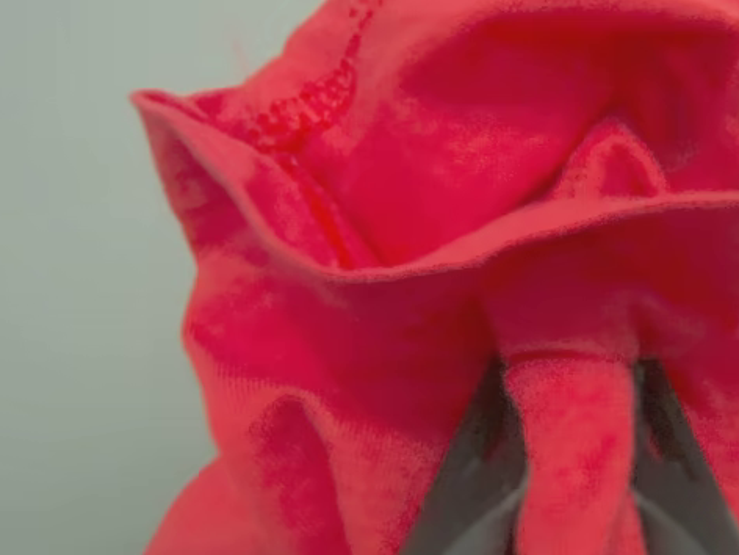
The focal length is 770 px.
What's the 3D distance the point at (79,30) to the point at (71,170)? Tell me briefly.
I get 9.8 cm.
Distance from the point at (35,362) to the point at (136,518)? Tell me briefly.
roughly 19.5 cm
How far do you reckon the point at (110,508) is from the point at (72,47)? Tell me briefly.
Best guess: 43.0 cm.
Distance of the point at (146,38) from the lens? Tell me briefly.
Close to 53.9 cm.
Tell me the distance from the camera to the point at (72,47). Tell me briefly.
54.2 cm.
